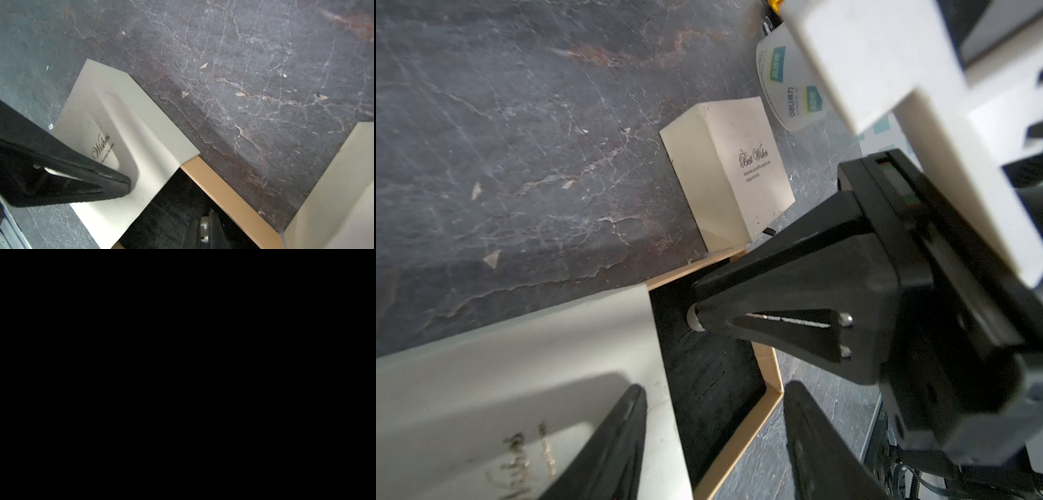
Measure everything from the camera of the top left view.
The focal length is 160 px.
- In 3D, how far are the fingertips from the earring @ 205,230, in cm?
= 0.9
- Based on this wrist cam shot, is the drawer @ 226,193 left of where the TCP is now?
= no
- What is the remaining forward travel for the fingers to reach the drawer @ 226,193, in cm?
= 1.6
